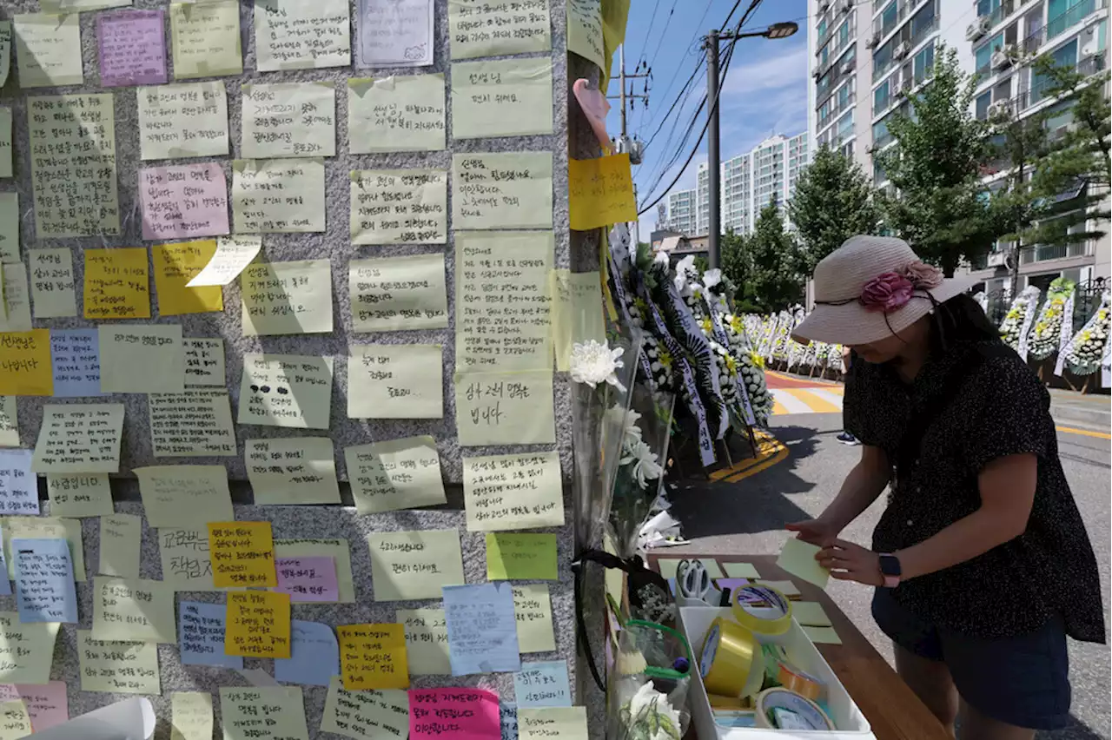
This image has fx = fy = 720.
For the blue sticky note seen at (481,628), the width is three inches.
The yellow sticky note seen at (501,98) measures four inches across.
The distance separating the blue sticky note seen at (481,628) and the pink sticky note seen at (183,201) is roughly twenty-four inches.
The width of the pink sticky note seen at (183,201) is four inches.
